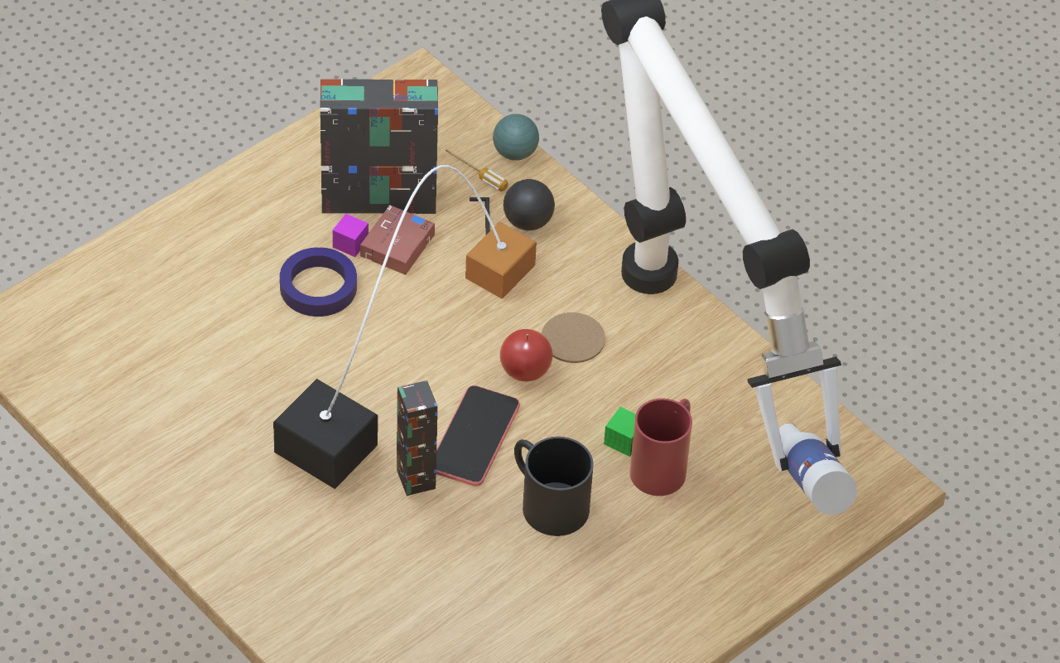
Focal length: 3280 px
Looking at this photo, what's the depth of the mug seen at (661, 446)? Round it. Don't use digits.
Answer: four hundred twenty-five centimetres
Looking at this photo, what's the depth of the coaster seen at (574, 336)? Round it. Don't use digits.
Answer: four hundred fifty centimetres
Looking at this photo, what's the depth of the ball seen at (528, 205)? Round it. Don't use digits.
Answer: four hundred fifty-eight centimetres
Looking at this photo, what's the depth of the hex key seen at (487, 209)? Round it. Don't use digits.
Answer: four hundred sixty-five centimetres
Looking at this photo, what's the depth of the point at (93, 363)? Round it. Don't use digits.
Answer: four hundred forty-four centimetres
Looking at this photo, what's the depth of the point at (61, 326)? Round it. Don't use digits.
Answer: four hundred forty-nine centimetres
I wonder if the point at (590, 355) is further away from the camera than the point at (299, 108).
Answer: no
